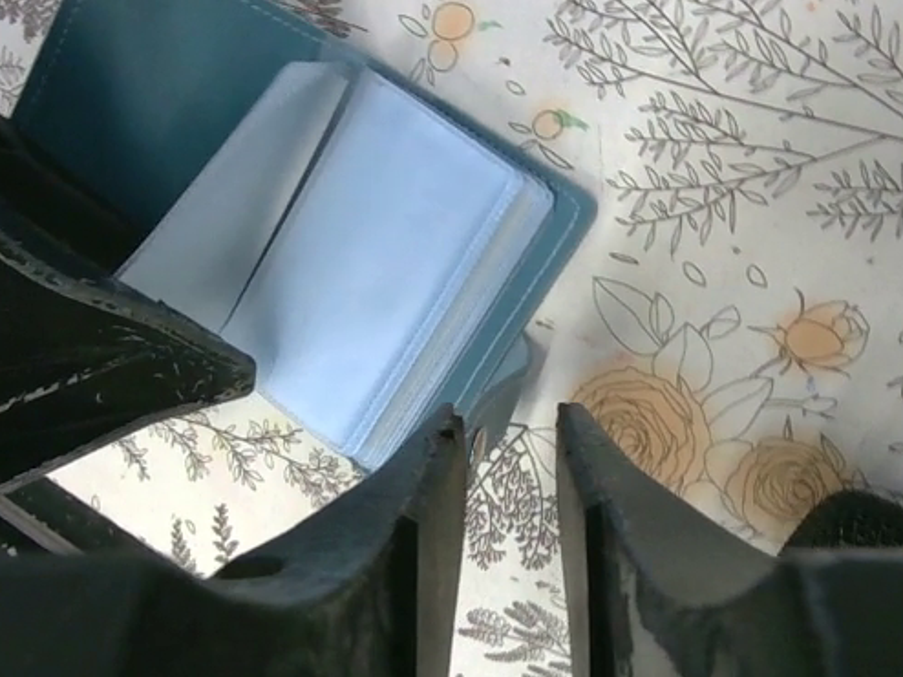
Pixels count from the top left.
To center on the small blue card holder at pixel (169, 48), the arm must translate left.
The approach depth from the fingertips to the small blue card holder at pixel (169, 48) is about 3.9 inches.
